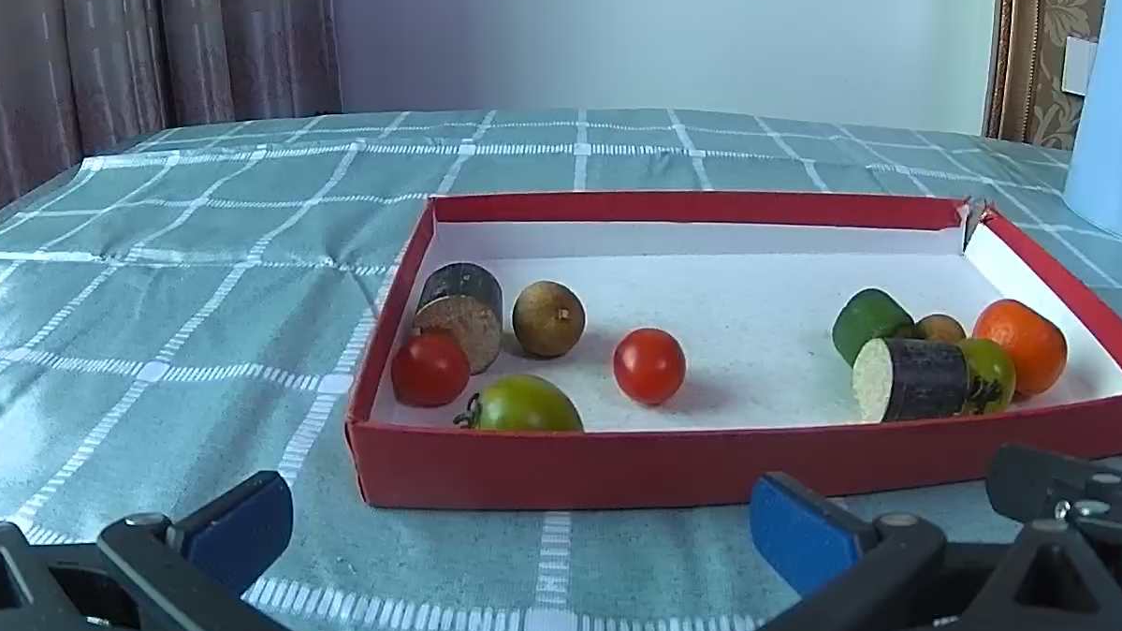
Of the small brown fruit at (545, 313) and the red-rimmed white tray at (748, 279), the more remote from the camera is the red-rimmed white tray.
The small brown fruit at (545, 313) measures 2.8 cm across.
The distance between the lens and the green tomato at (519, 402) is 20.7 cm.
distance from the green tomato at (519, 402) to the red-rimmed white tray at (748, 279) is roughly 17.6 cm
